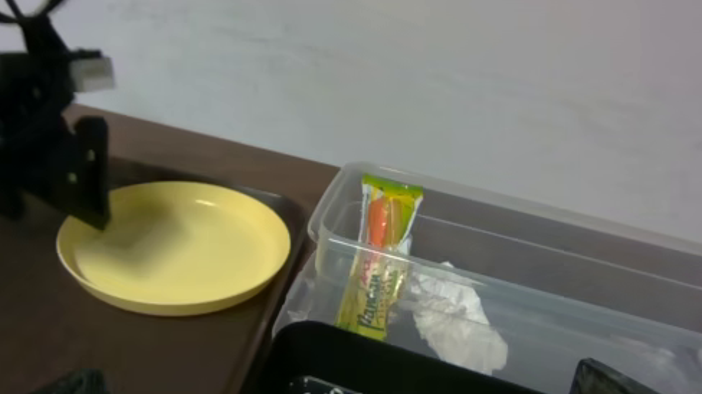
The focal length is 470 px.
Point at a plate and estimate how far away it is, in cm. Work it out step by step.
Position in the image: (187, 252)
Endpoints: (58, 248), (289, 248)
Apparent size = 289 - 58 = 231 px
True size ~ 18.0 cm
Depth = focal length * true size / apparent size = 470 * 18.0 / 231 = 36.6 cm
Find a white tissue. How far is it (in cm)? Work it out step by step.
Position in the image: (459, 335)
Endpoints: (425, 339), (480, 306)
Apparent size = sqrt((480 - 425)**2 + (339 - 306)**2) = 64 px
True size ~ 4.5 cm
Depth = focal length * true size / apparent size = 470 * 4.5 / 64 = 33.0 cm
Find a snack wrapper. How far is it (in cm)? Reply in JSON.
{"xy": [393, 199], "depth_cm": 35.0}
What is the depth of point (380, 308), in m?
0.325
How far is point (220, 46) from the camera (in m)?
0.580
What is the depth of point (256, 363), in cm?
28.0
